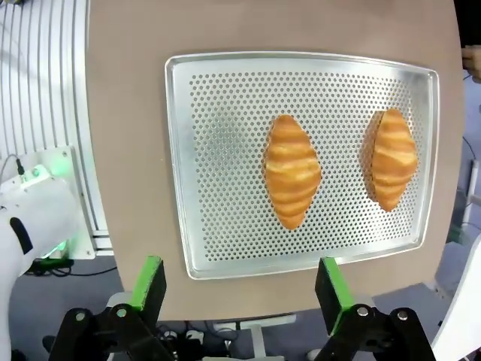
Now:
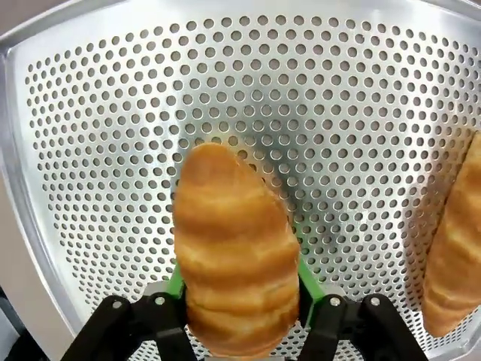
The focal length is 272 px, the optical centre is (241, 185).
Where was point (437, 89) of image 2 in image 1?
[364, 96]
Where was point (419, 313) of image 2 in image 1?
[376, 203]
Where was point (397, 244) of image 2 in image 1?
[356, 160]
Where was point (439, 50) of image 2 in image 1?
[365, 81]
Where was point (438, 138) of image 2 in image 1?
[366, 115]
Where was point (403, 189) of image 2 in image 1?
[354, 135]
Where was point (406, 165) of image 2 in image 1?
[354, 125]
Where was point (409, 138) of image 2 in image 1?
[354, 115]
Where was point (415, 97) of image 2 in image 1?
[356, 100]
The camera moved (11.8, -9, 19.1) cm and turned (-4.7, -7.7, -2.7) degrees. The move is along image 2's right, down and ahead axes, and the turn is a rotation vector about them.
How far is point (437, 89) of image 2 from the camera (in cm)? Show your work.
Match in image 1: (364, 96)
Lens distortion: too large to triangulate
Depth by eye: about 10.8 cm
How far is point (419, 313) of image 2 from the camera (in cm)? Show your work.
Match in image 1: (376, 203)
Lens distortion: too large to triangulate
Depth by eye: about 16.3 cm
